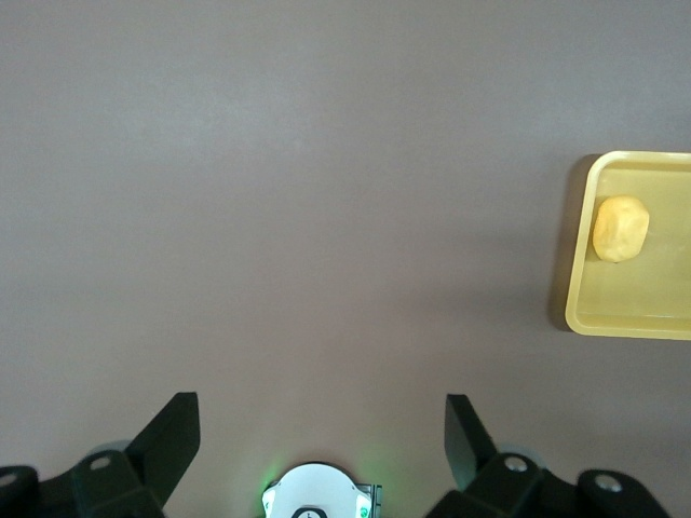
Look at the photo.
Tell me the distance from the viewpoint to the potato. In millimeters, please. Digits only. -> 546
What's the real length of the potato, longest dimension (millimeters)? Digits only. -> 88
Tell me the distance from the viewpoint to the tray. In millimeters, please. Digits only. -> 618
